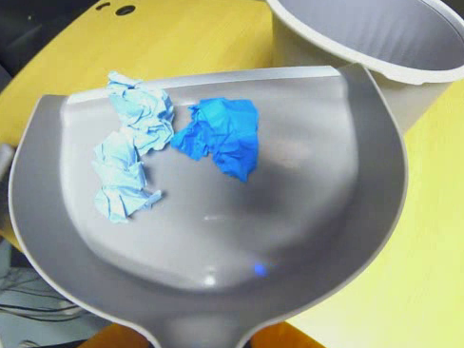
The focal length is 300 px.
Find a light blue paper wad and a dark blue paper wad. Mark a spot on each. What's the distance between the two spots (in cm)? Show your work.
Light blue paper wad: pixel (125, 151), depth ≈ 16.6 cm
Dark blue paper wad: pixel (221, 133), depth ≈ 16.1 cm
Difference in the image plane ≈ 5.3 cm
Depth difference = 16.6 − 16.1 = 0.5 cm
Distance = √(difference in the image plane² + depth difference²) = √(5.3² + 0.5²) = 5.3 cm
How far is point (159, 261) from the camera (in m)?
0.146
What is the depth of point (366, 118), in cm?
14.3
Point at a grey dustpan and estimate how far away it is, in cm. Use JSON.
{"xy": [251, 233], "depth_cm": 14.6}
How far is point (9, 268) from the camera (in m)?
1.132
